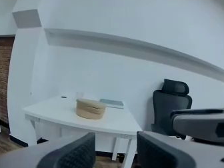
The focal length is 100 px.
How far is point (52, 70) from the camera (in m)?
1.083
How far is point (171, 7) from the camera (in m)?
0.967
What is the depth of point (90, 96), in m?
1.122
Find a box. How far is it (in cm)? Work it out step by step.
Location: (90, 109)
Endpoints: (76, 107), (104, 111)
Size in the image = sqrt((104 - 76)^2 + (111 - 107)^2) = 28 px
Physical size ≈ 19.2 cm
Depth = focal length * physical size / size in the image = 100 * 19.2 / 28 = 68.6 cm
